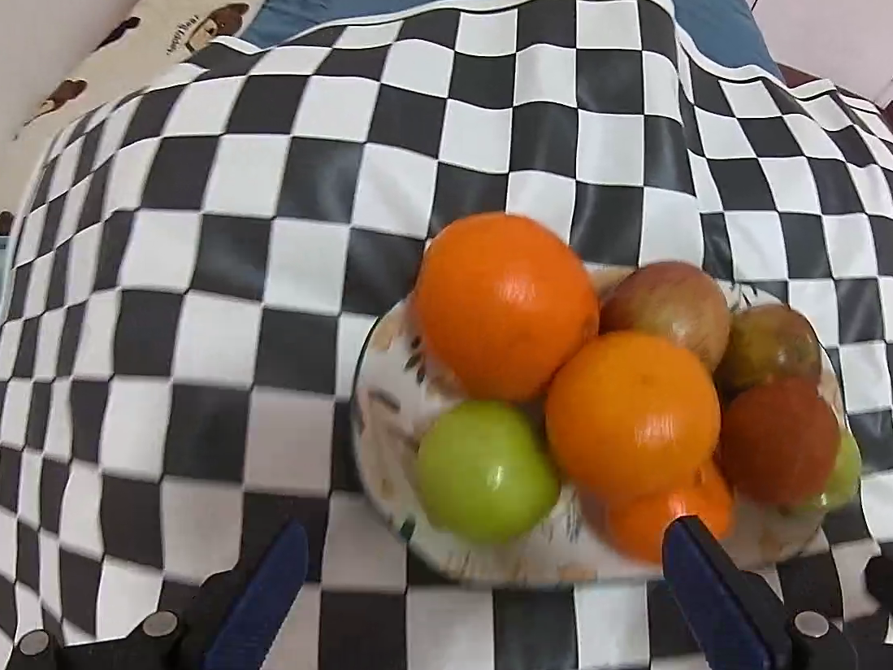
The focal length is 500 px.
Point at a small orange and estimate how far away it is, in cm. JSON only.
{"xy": [503, 300], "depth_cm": 18.2}
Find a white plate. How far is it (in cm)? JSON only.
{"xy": [399, 395], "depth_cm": 22.5}
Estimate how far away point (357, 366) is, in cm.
22.5
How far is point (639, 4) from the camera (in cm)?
23.4
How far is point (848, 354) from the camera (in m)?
0.261
